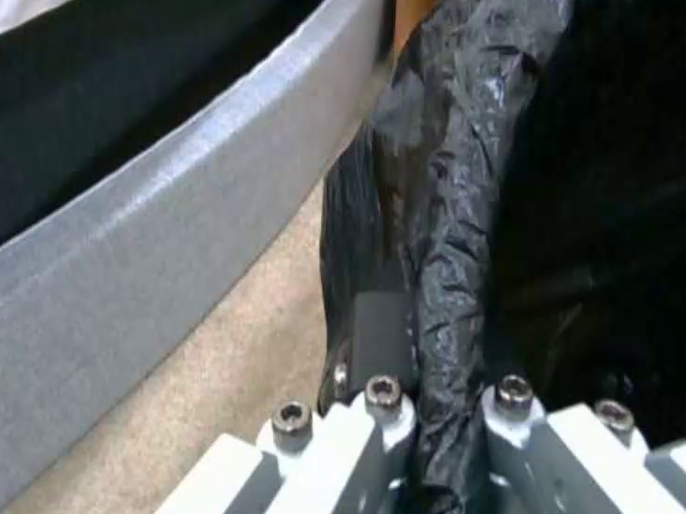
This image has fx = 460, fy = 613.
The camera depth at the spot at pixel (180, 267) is 21.3 inches.
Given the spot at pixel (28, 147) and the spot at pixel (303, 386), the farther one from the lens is the spot at pixel (303, 386).
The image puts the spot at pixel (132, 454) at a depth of 20.1 inches.
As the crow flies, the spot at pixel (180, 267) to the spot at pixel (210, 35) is 7.8 inches.
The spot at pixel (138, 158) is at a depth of 19.1 inches.
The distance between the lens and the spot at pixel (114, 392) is 20.9 inches.
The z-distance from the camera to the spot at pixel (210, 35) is 20.9 inches.
